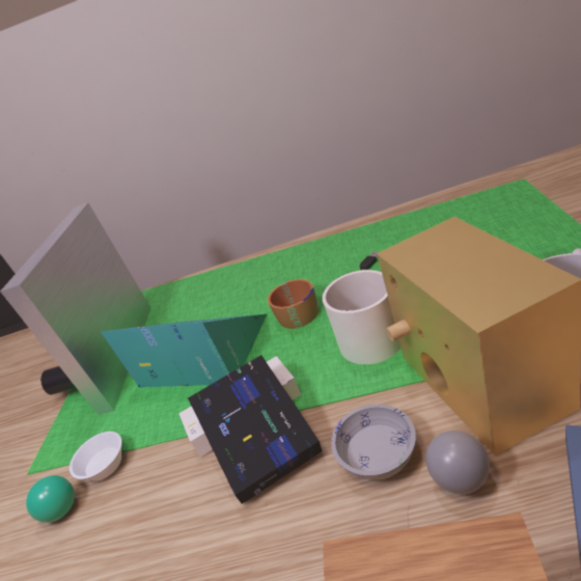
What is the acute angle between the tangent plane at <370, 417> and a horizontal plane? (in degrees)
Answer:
66 degrees
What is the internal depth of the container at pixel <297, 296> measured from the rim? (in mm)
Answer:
31 mm
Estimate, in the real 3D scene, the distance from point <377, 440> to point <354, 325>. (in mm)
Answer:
106 mm
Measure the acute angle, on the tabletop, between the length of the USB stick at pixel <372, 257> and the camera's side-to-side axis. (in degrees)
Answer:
49 degrees
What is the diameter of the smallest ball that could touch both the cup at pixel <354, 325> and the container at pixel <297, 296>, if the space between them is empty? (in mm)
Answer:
49 mm
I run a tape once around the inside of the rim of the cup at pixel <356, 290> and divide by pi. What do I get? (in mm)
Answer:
63 mm
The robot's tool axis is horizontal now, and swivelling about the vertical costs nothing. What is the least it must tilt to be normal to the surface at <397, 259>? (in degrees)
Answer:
90 degrees
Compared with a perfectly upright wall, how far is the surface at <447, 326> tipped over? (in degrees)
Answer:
0 degrees
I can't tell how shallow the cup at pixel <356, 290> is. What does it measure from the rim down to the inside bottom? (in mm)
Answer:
63 mm
